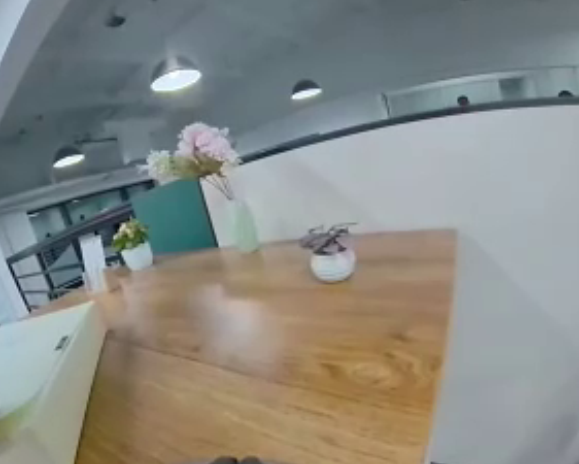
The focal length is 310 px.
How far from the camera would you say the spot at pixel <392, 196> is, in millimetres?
approximately 622 mm
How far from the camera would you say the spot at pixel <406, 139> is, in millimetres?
approximately 582 mm
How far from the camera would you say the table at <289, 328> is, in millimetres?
approximately 329 mm
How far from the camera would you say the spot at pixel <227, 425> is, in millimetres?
approximately 196 mm
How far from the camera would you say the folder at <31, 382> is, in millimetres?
approximately 186 mm
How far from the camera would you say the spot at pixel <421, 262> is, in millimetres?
approximately 444 mm
